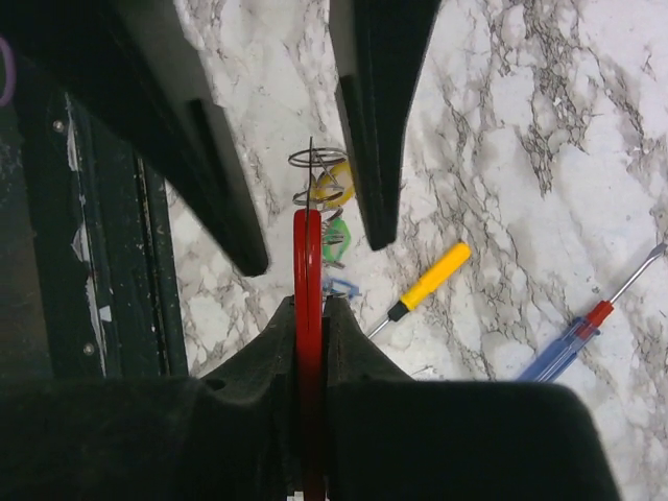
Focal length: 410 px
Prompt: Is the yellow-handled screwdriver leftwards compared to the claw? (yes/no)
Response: No

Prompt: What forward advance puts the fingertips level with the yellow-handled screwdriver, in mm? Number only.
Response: 167

